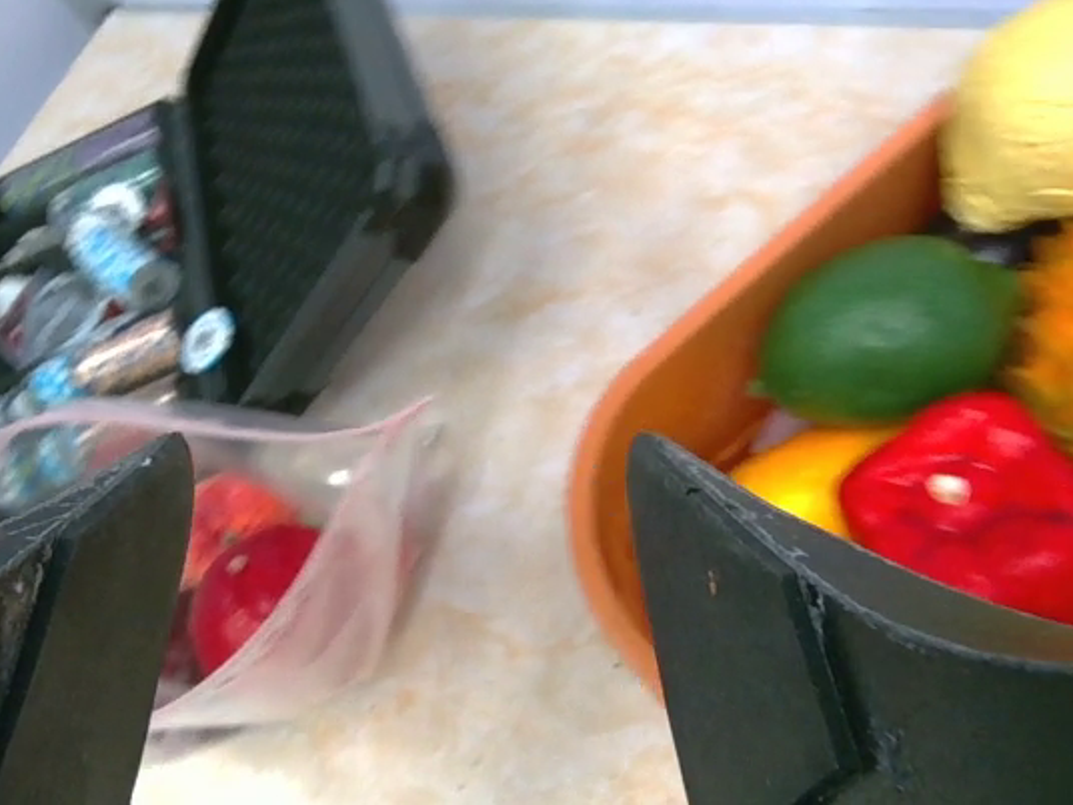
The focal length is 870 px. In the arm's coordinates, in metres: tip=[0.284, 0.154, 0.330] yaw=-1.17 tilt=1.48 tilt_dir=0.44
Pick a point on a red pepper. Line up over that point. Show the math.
Red pepper: pixel (971, 503)
Going straight down, the gripper lands at: (642, 747)
Gap right in the image ≈ 0.122 m
Gap up in the image ≈ 0.033 m
Image right, in the arm's axes = (cos(yaw), sin(yaw)) = (cos(-1.17), sin(-1.17)) = (0.390, -0.921)
Image up, in the arm's axes = (-sin(yaw), cos(yaw)) = (0.921, 0.390)
Move = gap right × image right + gap up × image up = 0.122 × (0.390, -0.921) + 0.033 × (0.921, 0.390) = (0.078, -0.099) m
New position = tip + move = (0.284, 0.154) + (0.078, -0.099) = (0.362, 0.055) m
Distance to move = √(0.078² + (-0.099)²) = 0.126 m
Lined up before the move (within 0.02 m)? 0.126 ≥ 0.02, so no
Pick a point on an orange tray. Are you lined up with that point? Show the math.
Orange tray: pixel (677, 395)
Going straight down, the gripper lands at: (642, 747)
Gap right in the image ≈ 0.045 m
Gap up in the image ≈ 0.101 m
Image right, in the arm's axes = (cos(yaw), sin(yaw)) = (cos(-1.17), sin(-1.17)) = (0.390, -0.921)
Image up, in the arm's axes = (-sin(yaw), cos(yaw)) = (0.921, 0.390)
Move = gap right × image right + gap up × image up = 0.045 × (0.390, -0.921) + 0.101 × (0.921, 0.390) = (0.111, -0.002) m
New position = tip + move = (0.284, 0.154) + (0.111, -0.002) = (0.395, 0.152) m
Distance to move = √(0.111² + (-0.002)²) = 0.111 m
Lined up (within 0.02 m)? 0.111 ≥ 0.02, so no
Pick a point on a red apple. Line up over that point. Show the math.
Red apple: pixel (247, 583)
Going straight down, the gripper lands at: (642, 747)
Gap right in the image ≈ -0.130 m
Gap up in the image ≈ 0.044 m
Image right, in the arm's axes = (cos(yaw), sin(yaw)) = (cos(-1.17), sin(-1.17)) = (0.390, -0.921)
Image up, in the arm's axes = (-sin(yaw), cos(yaw)) = (0.921, 0.390)
Move = gap right × image right + gap up × image up = -0.130 × (0.390, -0.921) + 0.044 × (0.921, 0.390) = (-0.010, 0.137) m
New position = tip + move = (0.284, 0.154) + (-0.010, 0.137) = (0.274, 0.291) m
Distance to move = √((-0.010)² + 0.137²) = 0.137 m
Lined up before the move (within 0.02 m)? 0.137 ≥ 0.02, so no
